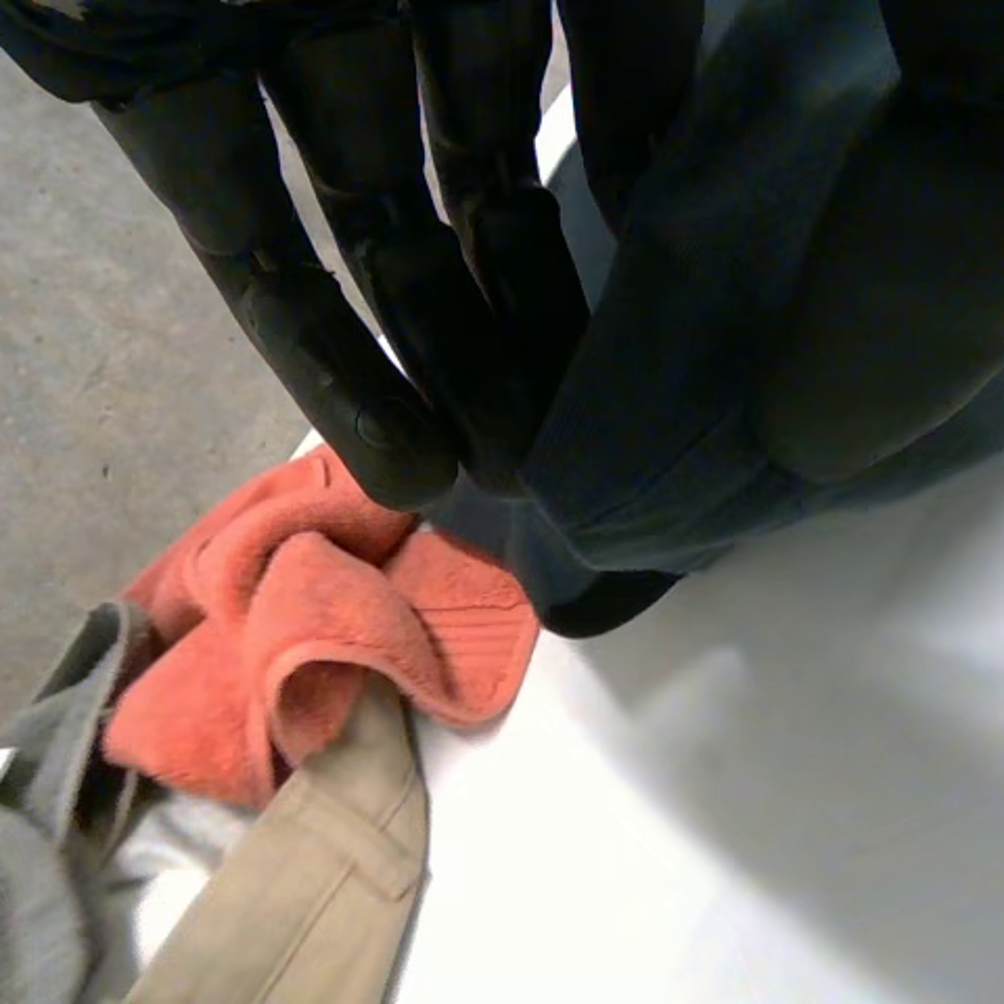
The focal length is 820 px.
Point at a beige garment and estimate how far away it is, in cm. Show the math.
Position in the image: (289, 881)
Edges: (245, 835), (403, 948)
Size in the image = √((403 − 245)² + (948 − 835)²) = 194 px
True size ≈ 6.5 cm
Depth = focal length × true size ÷ size in the image = 820 × 6.5 ÷ 194 = 27.5 cm
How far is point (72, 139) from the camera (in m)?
0.540
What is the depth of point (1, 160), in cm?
52.1
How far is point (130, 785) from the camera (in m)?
0.334
